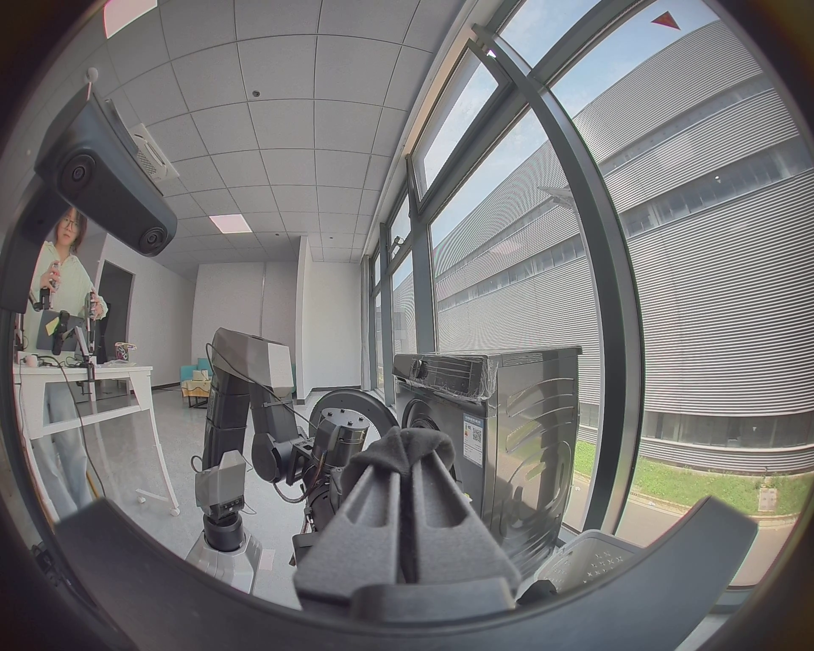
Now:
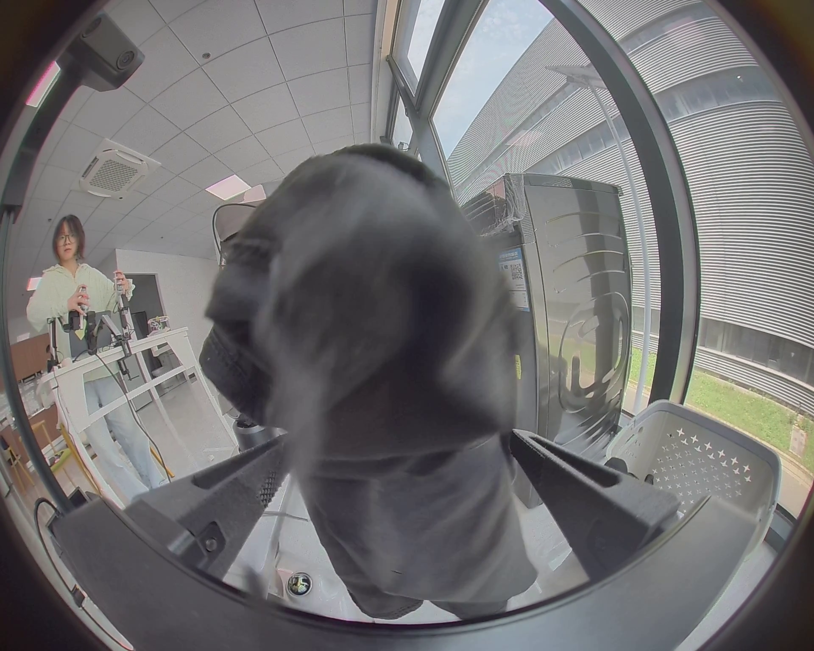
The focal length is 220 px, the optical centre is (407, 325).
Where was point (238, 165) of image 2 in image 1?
[246, 207]
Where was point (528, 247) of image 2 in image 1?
[490, 419]
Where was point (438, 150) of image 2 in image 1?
[429, 256]
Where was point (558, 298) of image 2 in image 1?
[509, 455]
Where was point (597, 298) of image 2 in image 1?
[546, 448]
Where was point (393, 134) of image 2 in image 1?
[392, 224]
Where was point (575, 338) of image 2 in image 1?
[521, 480]
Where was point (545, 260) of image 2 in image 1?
[503, 428]
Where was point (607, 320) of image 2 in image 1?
[552, 464]
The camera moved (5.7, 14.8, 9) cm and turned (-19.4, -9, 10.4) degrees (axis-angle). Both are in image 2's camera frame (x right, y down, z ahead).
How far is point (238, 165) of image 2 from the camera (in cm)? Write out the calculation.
Same point in image 1: (246, 207)
Lens distortion: too large to triangulate
Estimated depth ≈ 234.7 cm
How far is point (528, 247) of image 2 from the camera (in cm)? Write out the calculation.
Same point in image 1: (490, 419)
Lens distortion: too large to triangulate
Estimated depth ≈ 34.4 cm
